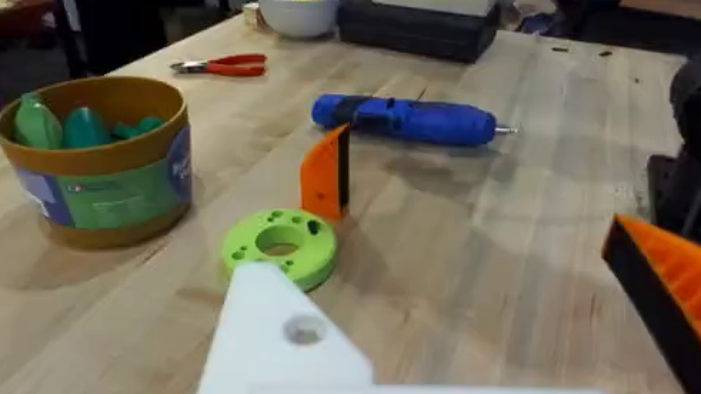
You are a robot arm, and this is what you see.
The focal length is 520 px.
How far does the camera sit from pixel 4,86, in cm?

Approx. 288.8cm.

Compute the depth of pixel 321,72 in camera coordinates. I need it in cm.

Approx. 75.8cm.

Range to pixel 227,373, in cm?

Approx. 12.2cm.

Which of these is closer to the viewer: pixel 323,172 or pixel 140,326?

Pixel 140,326.

Who's closer to the camera, pixel 244,223 or pixel 276,351?

Pixel 276,351.

What's the length of the vector from pixel 4,86 to pixel 276,351, in cm?

Approx. 338.4cm.

